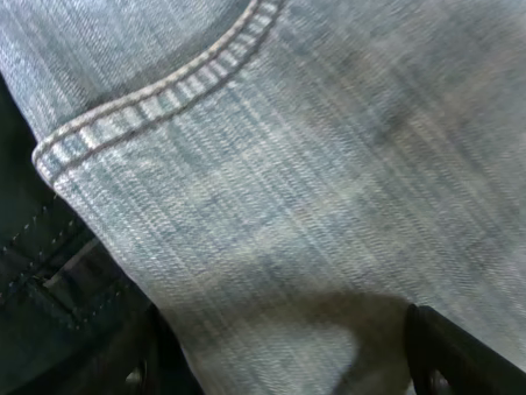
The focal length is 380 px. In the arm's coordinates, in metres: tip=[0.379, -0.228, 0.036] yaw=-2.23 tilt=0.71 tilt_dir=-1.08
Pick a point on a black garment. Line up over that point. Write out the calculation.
Black garment: at (35, 308)
Where the gripper would land: (289, 321)
Offset right in the image ≈ -0.065 m
Offset up in the image ≈ 0.002 m
Image right, in the arm's axes = (cos(yaw), sin(yaw)) = (cos(-2.23), sin(-2.23)) = (-0.612, -0.790)
Image up, in the arm's axes = (-sin(yaw), cos(yaw)) = (0.790, -0.612)
Move = offset right * image right + offset up * image up = -0.065 * (-0.612, -0.790) + 0.002 * (0.790, -0.612) = (0.041, 0.050) m
Goal = tip + move = (0.379, -0.228) + (0.041, 0.050) = (0.420, -0.178) m
Distance to move = sqrt(0.041^2 + 0.050^2) = 0.065 m
Lined up before the move (within 0.02 m)? 0.065 >= 0.02, so no
